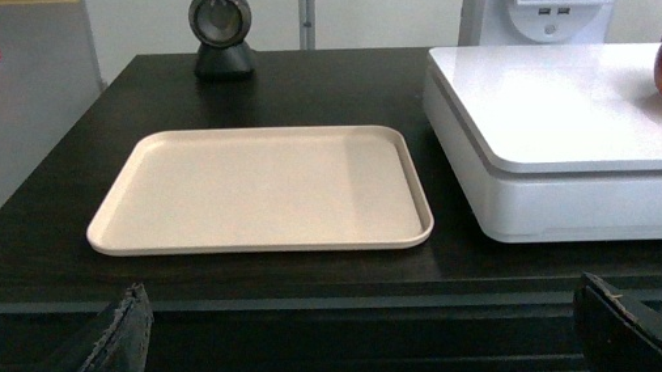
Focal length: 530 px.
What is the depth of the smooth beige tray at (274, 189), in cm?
51.3
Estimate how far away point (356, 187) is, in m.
0.521
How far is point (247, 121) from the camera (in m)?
0.674
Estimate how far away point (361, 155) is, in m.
0.579
